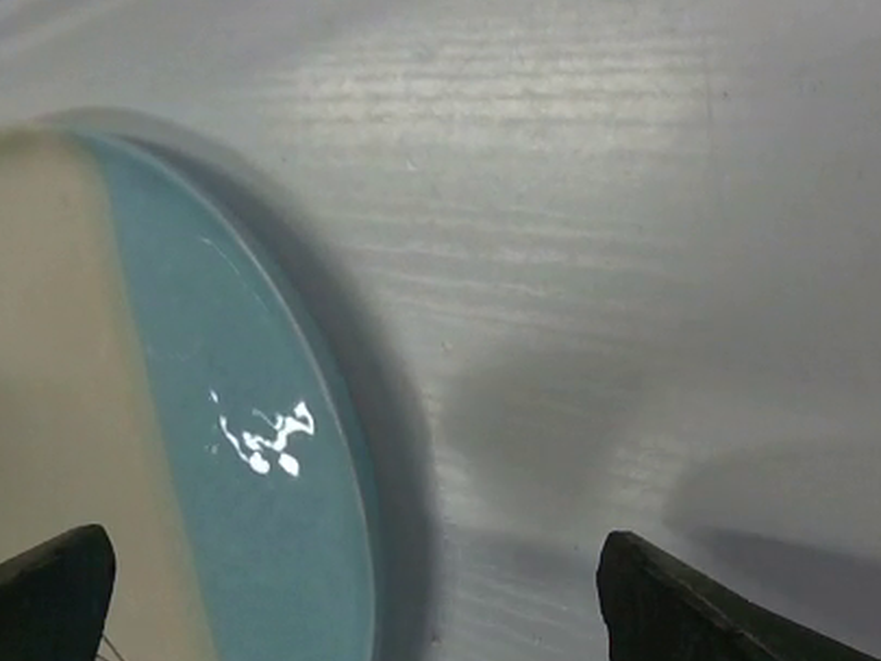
Prompt: Which way should I jog the tool to line it up with the plate at (77, 348), left or right?
Response: left

Prompt: How far into the scene is the plate at (77, 348), counting from the camera, in cm? Round it. Number only.
Response: 24

